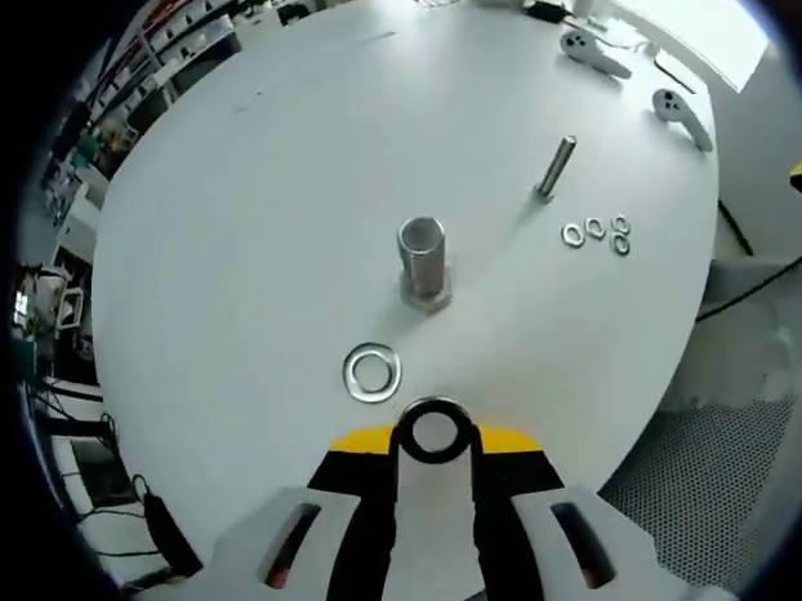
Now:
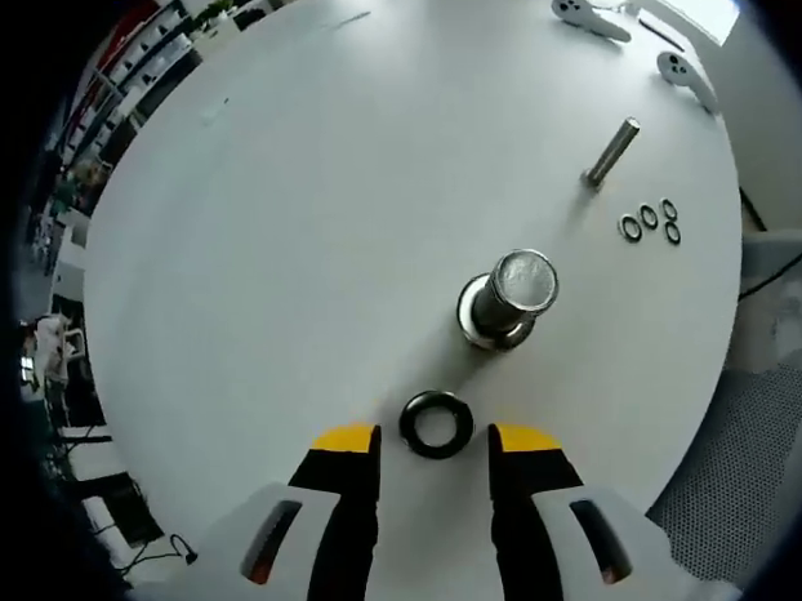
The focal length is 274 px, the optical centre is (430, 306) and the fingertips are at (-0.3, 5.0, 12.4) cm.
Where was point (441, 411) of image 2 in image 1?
[375, 360]
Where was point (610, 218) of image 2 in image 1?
[554, 227]
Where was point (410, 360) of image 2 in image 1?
[357, 315]
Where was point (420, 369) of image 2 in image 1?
[364, 323]
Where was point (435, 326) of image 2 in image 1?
[382, 290]
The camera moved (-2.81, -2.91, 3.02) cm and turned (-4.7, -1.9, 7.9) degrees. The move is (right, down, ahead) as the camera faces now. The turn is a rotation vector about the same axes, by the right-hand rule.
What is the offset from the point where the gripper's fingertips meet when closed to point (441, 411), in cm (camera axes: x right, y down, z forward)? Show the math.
In image 1: (375, 360)
Lens distortion: small
Corrected for the turn = (375, 360) rotated by (4.7, 1.9, -7.9) degrees = (391, 343)
Disparity in y = 343 - 411 = -68 px
Pixels from centre = 343 - 306 = 37 px
Depth = (focal length · move down - pixels from centre · move ahead) / disparity = (274 · (-2.91) - 37 · 3.02) / (-68) = (-797.34 - 111.74) / (-68) = -909.08 / (-68) = 13.4 cm
Right of the camera ≈ 0.5 cm
Down from the camera ≈ 5.4 cm
From the fingertips = (right, down, depth) - fingertips = (0.5, 5.4, 13.4) - (-0.3, 5.0, 12.4) = (0.8, 0.4, 1.0) cm
If I closed now, would that point be between the fingertips? maybe
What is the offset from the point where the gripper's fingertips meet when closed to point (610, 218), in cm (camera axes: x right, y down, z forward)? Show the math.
In image 1: (554, 227)
Lens distortion: too large to triangulate
Depth by eye ≈ 14.1 cm
Right of the camera ≈ 11.5 cm
Down from the camera ≈ -5.6 cm
From the fingertips = (right, down, depth) - fingertips = (11.5, -5.6, 14.1) - (-0.3, 5.0, 12.4) = (11.8, -10.6, 1.7) cm
If I closed now, would that point be between the fingertips? no
